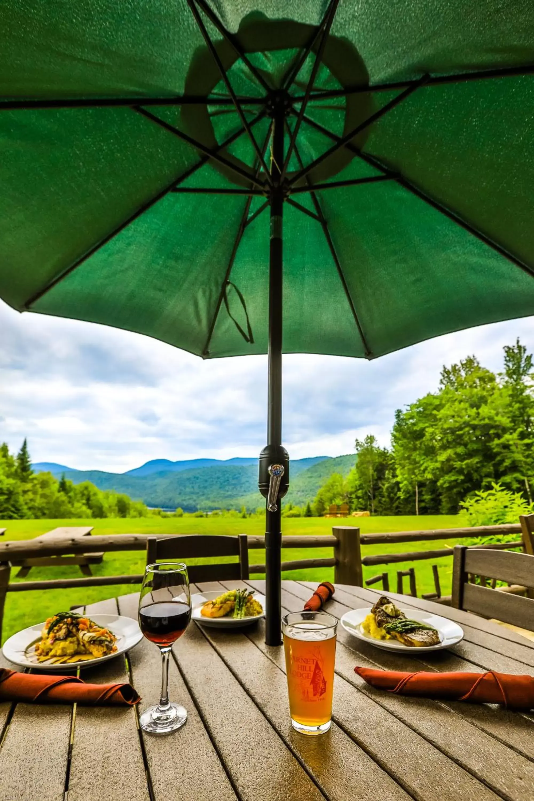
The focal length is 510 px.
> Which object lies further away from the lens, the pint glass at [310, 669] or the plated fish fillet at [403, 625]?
plated fish fillet
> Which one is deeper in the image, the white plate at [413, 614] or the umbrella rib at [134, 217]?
umbrella rib
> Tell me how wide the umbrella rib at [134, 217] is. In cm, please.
1.6
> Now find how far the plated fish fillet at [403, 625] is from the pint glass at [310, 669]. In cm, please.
35.5
